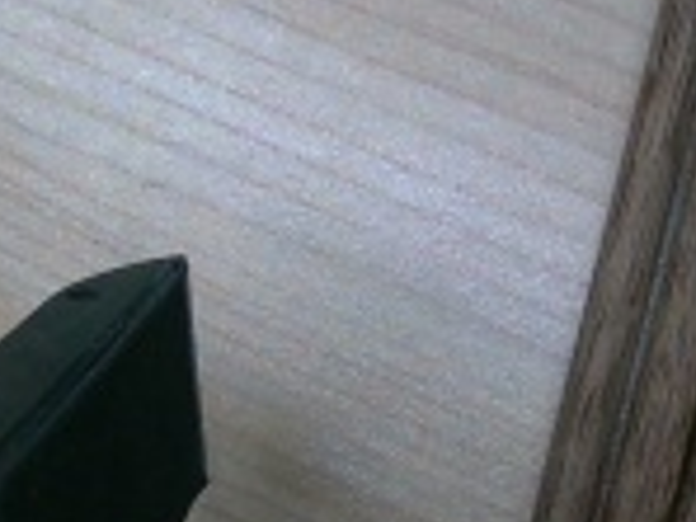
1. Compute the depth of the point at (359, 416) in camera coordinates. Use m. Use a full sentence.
The distance between the lens and the point at (359, 416) is 0.112 metres.
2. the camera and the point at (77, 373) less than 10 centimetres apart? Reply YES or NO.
YES
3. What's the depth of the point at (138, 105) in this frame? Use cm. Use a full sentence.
The point at (138, 105) sits 12.7 centimetres from the camera.
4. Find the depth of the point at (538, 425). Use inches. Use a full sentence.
The range from the camera to the point at (538, 425) is 4.3 inches.
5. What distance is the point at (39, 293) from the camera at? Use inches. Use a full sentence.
Along the camera's viewing axis, the point at (39, 293) is 4.9 inches out.
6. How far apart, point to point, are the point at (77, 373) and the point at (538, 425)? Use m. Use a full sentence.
A straight line from the point at (77, 373) to the point at (538, 425) would be 0.053 metres long.
